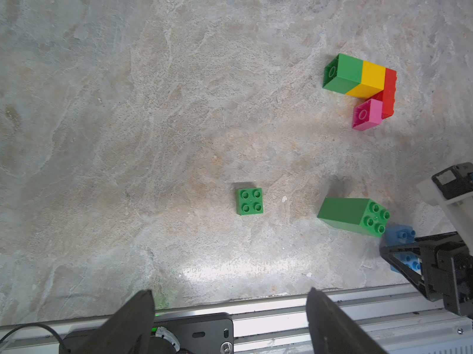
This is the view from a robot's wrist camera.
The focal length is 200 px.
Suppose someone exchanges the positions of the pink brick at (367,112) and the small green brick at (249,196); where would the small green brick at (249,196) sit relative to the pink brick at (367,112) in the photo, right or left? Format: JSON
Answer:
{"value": "right"}
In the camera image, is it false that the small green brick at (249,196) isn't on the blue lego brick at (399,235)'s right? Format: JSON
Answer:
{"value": "no"}
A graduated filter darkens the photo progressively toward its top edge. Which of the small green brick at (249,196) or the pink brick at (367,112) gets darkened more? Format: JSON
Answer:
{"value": "the pink brick"}
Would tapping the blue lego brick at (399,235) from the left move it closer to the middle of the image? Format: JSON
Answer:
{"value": "no"}
